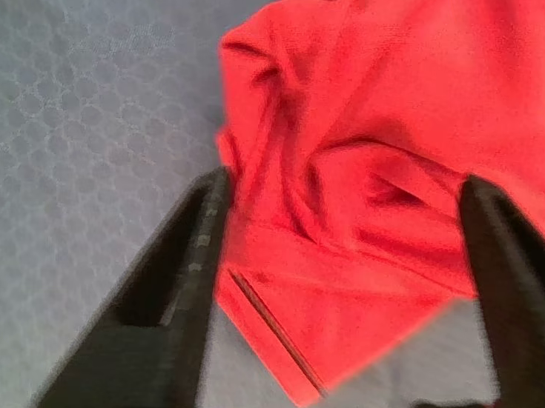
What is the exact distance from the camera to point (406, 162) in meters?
0.15

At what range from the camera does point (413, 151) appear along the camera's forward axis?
145mm

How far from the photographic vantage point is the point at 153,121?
14.7 cm

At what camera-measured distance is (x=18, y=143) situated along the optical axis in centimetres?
14.5

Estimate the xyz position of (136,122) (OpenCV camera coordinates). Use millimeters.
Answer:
(-40, -24, 146)

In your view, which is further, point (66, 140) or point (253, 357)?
point (253, 357)

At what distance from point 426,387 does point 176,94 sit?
0.15m

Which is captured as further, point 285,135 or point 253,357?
point 253,357

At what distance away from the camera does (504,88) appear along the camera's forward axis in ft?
0.47

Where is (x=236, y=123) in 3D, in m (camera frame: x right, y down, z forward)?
(-0.010, -0.024, 0.146)

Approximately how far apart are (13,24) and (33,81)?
0.054 ft

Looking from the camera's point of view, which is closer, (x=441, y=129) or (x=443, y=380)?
(x=441, y=129)

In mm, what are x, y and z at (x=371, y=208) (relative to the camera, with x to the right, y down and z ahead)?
(32, 1, 154)

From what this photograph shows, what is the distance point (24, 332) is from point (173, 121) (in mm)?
98

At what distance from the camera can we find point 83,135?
14.5cm

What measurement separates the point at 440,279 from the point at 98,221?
110mm

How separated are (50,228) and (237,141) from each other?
6.7 cm

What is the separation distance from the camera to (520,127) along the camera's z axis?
0.14 metres

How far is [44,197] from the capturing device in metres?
0.15

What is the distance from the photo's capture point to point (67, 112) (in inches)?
5.65
